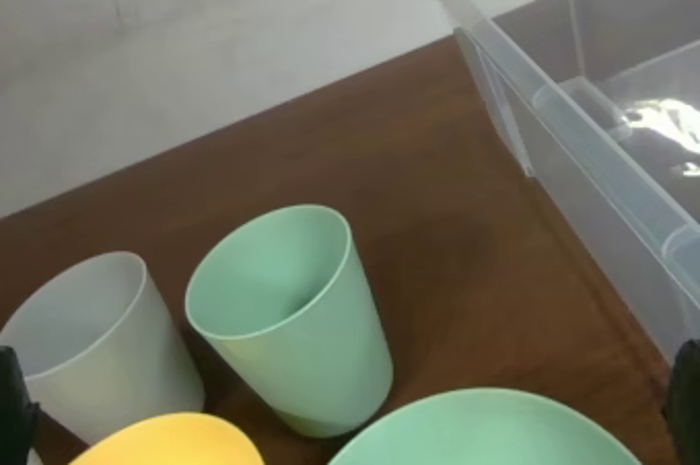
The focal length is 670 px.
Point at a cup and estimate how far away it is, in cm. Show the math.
Pixel: (278, 297)
Edges: (251, 221), (323, 438)
Size in pixels = √((323 - 251)² + (438 - 221)²) = 229 px
Actual size ≈ 10.2 cm
Distance from the camera = focal length · actual size / size in pixels = 670 · 10.2 / 229 = 29.8 cm
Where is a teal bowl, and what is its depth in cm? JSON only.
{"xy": [484, 449], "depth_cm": 24.2}
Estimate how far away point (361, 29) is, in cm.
61.5
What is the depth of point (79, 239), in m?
0.557
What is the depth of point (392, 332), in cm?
34.3
